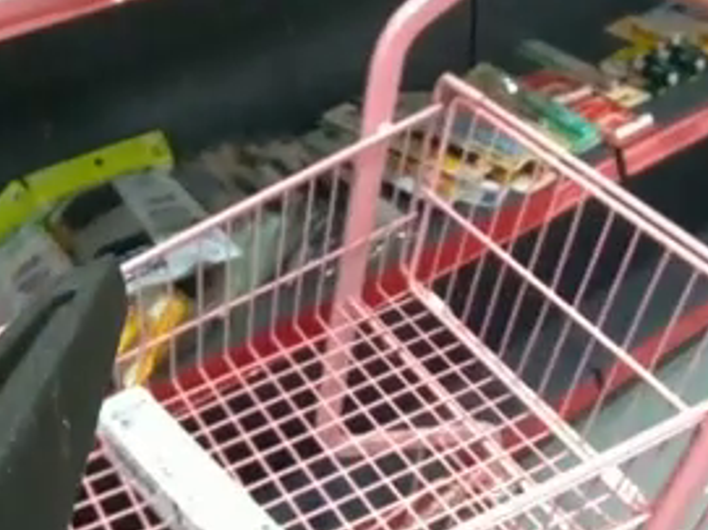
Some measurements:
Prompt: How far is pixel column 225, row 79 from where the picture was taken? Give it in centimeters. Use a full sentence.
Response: Seen from the camera, pixel column 225, row 79 lies at a depth of 102.0 centimetres.

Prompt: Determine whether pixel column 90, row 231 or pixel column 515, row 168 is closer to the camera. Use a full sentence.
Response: In the depth comparison of pixel column 90, row 231 and pixel column 515, row 168, the closer one is pixel column 90, row 231.

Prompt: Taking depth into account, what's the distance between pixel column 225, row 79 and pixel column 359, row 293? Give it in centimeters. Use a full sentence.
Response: Between pixel column 225, row 79 and pixel column 359, row 293, the distance is 32.8 centimetres.

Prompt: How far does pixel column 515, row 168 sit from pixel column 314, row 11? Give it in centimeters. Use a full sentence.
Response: distance from pixel column 314, row 11 to pixel column 515, row 168 is roughly 30.4 centimetres

